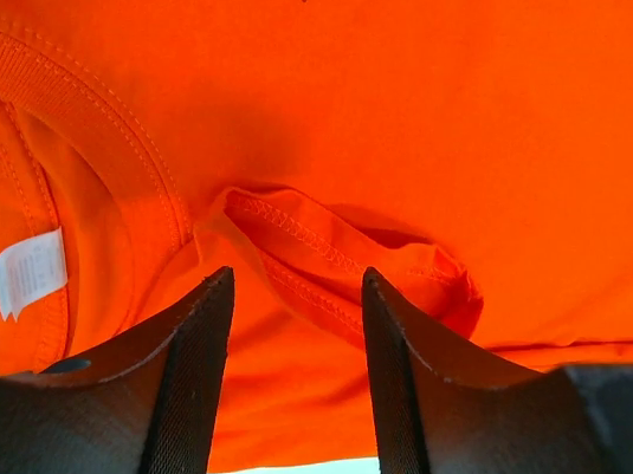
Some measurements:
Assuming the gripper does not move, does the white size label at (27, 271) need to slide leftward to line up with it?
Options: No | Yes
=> No
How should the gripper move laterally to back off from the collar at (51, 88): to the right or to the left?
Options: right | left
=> right
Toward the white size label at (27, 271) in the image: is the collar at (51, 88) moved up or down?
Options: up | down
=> down
